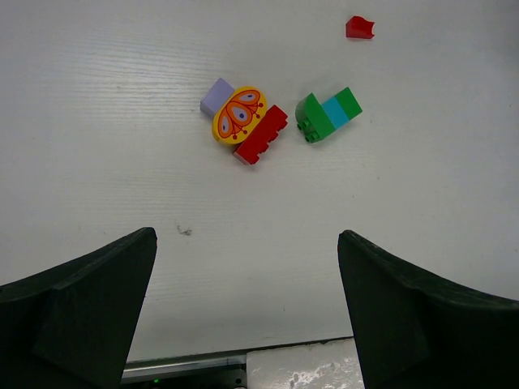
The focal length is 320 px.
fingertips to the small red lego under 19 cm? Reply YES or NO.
NO

